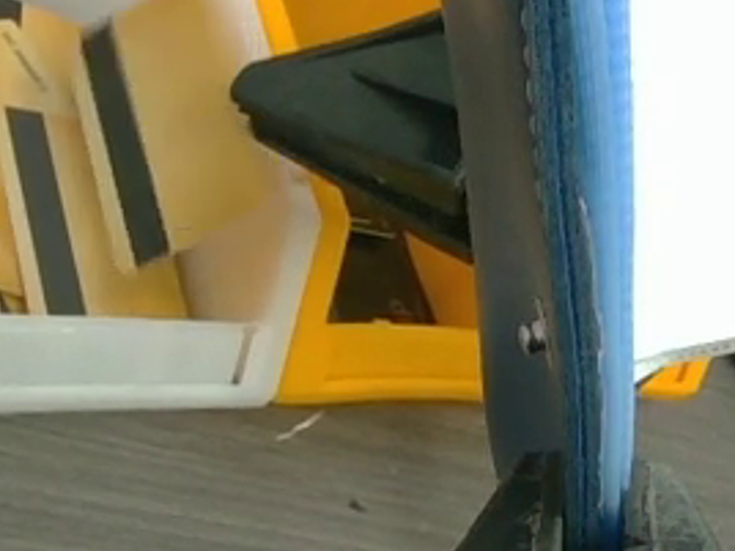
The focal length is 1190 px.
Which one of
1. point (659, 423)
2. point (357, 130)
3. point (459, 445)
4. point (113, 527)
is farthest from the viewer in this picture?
point (659, 423)

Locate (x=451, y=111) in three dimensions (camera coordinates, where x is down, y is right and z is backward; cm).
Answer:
(-4.6, 2.5, -33.5)

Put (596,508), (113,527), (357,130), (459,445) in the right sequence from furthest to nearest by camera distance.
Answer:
(459,445), (113,527), (357,130), (596,508)

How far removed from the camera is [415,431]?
478mm

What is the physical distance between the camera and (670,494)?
125 millimetres

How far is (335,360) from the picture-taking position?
1.367 ft

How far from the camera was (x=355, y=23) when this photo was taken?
1.620 ft

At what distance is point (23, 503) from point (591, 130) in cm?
30.4

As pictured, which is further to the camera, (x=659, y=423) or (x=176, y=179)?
(x=659, y=423)

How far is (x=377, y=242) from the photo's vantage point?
507 mm

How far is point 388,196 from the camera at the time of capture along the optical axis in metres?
0.358

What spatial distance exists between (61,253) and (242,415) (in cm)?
8.2

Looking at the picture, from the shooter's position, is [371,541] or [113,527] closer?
[113,527]

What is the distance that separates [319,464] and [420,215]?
0.127 m

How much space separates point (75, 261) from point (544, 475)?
300 millimetres

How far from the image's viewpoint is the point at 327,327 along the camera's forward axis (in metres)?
0.410

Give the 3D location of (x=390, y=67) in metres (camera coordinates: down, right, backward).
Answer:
(-0.059, 0.008, -0.347)

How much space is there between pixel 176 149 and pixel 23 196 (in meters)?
0.055

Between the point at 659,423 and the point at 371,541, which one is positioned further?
the point at 659,423

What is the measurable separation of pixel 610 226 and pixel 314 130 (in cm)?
23.9

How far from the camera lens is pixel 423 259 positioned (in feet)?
1.679

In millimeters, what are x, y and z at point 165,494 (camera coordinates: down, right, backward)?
(72, -63, -403)

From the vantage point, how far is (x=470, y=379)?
1.515 ft
